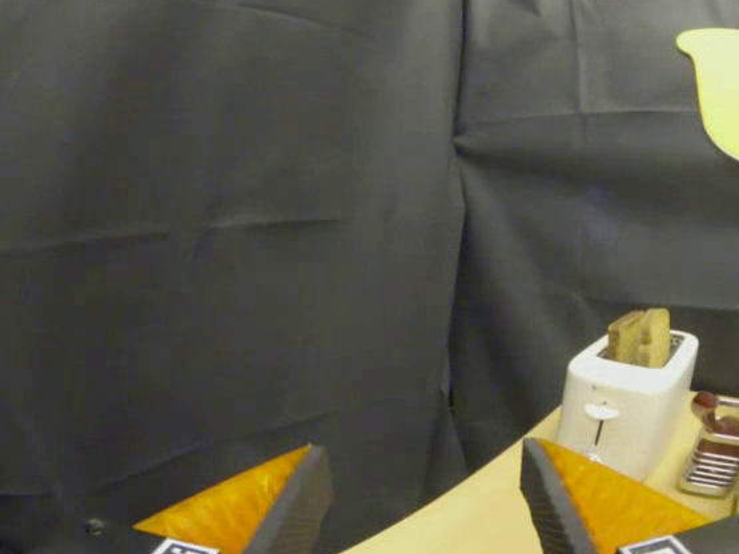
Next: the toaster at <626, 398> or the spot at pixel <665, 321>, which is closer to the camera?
the toaster at <626, 398>
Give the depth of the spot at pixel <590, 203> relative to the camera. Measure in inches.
27.3 in
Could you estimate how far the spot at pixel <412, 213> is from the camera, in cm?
77.6 cm
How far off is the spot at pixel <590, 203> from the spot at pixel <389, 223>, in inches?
14.7 in
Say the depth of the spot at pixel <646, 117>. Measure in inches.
23.3 in
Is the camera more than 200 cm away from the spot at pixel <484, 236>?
no
